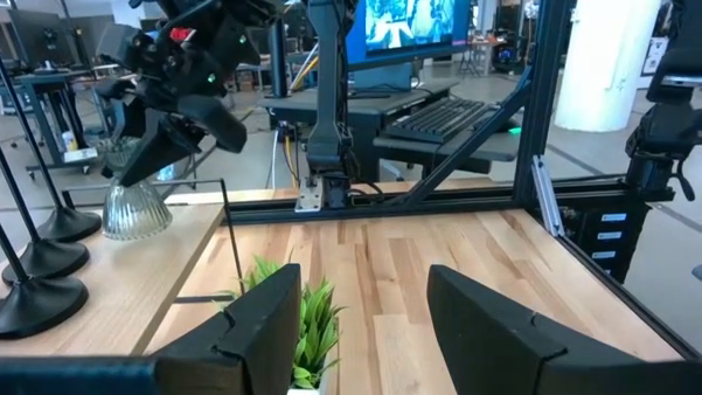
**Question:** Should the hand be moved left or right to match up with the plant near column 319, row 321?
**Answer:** left

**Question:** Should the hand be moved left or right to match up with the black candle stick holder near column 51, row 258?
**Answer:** left

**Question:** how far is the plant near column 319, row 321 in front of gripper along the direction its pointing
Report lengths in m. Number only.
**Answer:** 0.18

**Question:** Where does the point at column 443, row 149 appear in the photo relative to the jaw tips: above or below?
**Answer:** above

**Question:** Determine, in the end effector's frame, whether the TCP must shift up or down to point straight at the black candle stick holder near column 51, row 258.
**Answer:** down

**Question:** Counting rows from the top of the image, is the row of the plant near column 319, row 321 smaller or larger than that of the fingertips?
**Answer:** larger

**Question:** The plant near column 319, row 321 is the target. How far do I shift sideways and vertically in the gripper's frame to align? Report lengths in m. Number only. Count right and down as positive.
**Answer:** [-0.02, 0.15]

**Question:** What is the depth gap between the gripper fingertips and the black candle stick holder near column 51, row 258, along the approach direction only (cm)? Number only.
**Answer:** 21

